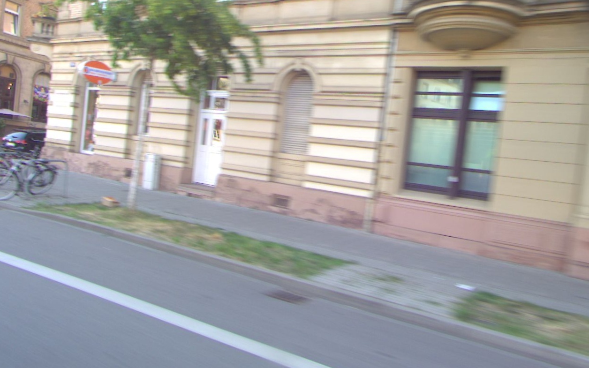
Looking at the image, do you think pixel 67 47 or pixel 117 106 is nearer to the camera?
pixel 117 106

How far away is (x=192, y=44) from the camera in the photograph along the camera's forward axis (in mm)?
10580

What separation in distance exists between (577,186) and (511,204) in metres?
1.12

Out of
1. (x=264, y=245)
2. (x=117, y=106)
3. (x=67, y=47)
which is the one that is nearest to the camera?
(x=264, y=245)

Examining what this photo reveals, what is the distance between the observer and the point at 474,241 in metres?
8.74

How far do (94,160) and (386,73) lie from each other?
1066cm

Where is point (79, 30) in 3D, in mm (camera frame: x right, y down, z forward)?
(-7592, -5257, 16757)

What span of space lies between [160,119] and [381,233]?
7925 millimetres

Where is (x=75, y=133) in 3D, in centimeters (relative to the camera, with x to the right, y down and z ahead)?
(-786, -177, 1705)

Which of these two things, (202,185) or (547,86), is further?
(202,185)

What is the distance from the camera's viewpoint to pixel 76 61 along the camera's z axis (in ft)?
54.9

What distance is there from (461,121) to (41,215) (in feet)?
27.3

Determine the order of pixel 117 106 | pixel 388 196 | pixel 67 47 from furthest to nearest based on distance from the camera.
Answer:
pixel 67 47
pixel 117 106
pixel 388 196

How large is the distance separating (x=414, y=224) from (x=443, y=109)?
2401 millimetres

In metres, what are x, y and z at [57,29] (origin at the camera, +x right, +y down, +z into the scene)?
(-8.87, -5.59, 17.76)

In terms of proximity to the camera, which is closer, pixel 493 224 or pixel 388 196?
pixel 493 224

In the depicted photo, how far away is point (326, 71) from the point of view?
1083 cm

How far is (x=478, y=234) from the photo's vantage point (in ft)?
28.5

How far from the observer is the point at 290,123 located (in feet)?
39.2

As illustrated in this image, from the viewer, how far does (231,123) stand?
41.2 feet

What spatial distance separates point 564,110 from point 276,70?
6.60 m

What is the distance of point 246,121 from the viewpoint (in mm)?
12256

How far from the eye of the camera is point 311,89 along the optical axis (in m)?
11.6
